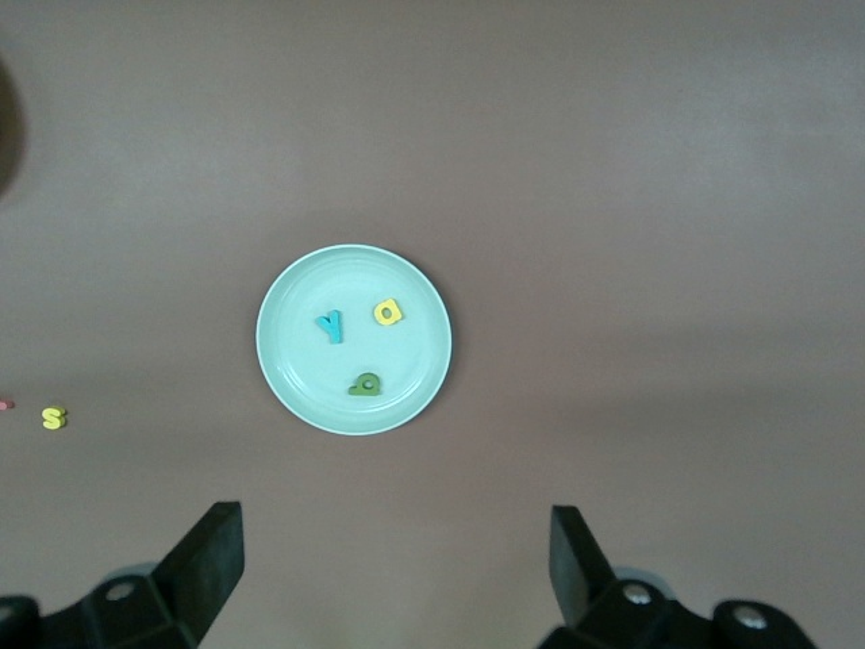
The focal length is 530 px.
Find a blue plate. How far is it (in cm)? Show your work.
Location: (356, 371)
Edges: (257, 340), (450, 340)
Apparent size = 450 - 257 = 193 px
True size ≈ 19.8 cm
Depth = focal length · true size / apparent size = 530 · 19.8 / 193 = 54.4 cm
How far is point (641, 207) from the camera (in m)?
0.53
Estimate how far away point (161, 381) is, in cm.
57.0
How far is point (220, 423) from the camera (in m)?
0.58
